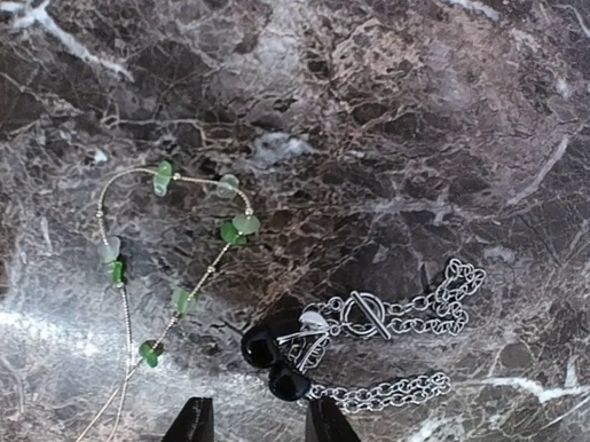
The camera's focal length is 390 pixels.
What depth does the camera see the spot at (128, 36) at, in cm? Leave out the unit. 10.6
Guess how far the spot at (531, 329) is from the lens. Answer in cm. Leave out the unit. 13.8
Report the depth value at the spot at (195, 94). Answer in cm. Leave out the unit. 11.1
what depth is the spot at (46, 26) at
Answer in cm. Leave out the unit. 10.1
